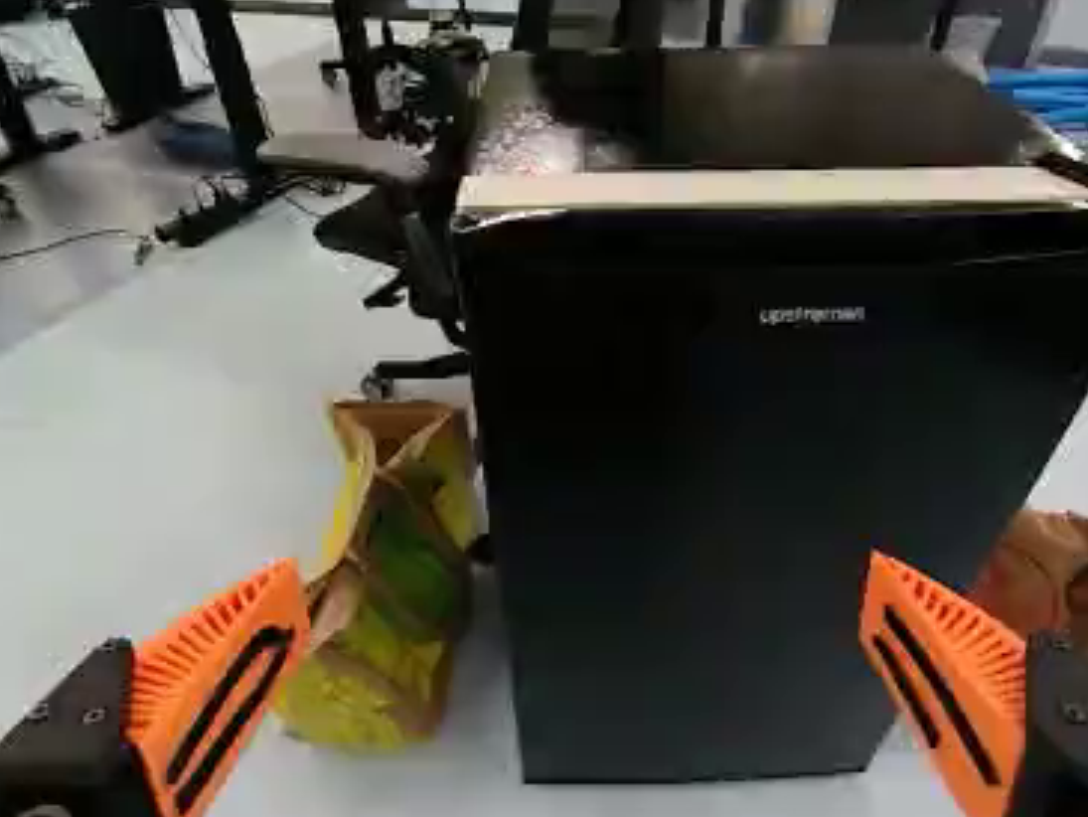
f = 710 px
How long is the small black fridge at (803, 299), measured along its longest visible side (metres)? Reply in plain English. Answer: Estimated 0.842m.
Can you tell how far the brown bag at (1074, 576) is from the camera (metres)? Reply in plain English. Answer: Estimated at 0.923m.
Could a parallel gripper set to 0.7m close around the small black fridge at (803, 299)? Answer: yes
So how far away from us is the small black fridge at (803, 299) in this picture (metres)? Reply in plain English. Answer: The camera is 0.463m from the small black fridge at (803, 299).
